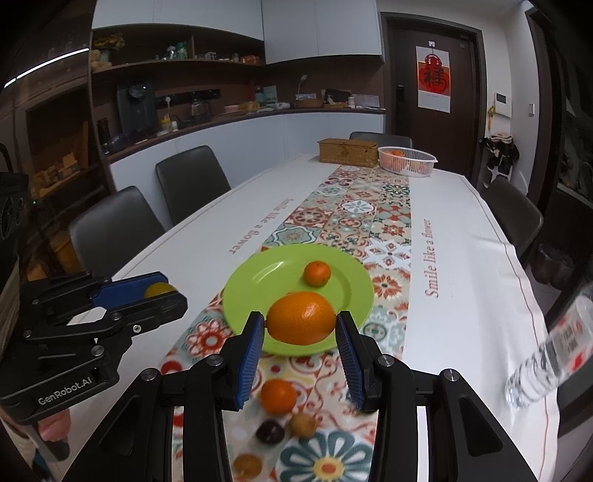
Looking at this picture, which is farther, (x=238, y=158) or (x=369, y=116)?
(x=369, y=116)

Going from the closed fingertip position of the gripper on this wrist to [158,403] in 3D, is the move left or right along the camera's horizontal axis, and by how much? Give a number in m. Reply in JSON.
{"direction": "left", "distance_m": 0.049}

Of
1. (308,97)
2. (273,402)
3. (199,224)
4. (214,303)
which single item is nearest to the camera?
(273,402)

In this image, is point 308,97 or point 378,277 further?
point 308,97

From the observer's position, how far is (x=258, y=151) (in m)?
1.586

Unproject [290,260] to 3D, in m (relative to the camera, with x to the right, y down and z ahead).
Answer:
(-0.017, 0.010, 0.394)

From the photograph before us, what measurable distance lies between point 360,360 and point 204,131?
4.565 feet

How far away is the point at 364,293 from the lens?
0.310 m

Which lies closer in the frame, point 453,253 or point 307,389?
point 307,389

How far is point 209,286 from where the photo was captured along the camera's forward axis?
37.3cm

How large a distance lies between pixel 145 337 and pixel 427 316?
43.0cm

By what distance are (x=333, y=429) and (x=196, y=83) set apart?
2.066 meters

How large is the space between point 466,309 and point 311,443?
0.293 metres

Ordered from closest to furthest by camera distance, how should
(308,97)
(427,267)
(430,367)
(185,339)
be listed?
(430,367)
(185,339)
(427,267)
(308,97)

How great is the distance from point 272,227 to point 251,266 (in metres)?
0.162

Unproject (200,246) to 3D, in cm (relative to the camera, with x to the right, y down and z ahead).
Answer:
(-22.4, -2.1, 48.1)

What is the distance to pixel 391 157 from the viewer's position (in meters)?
0.788

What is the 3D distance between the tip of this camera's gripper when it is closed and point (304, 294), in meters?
0.016

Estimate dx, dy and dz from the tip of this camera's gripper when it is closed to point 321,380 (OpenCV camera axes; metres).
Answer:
(0.024, 0.107, 0.103)

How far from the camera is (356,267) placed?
35.7 cm

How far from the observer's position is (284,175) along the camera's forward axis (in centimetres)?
84.1

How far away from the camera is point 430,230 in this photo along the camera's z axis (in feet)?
1.538

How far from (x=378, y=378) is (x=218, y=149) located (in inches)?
56.88

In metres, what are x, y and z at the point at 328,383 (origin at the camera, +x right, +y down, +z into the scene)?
(0.032, 0.145, 0.228)

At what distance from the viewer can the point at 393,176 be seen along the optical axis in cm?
78.8

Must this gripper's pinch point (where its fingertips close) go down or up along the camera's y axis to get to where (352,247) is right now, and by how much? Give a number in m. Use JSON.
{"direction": "up", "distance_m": 0.052}

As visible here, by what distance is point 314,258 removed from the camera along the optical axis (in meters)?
0.392
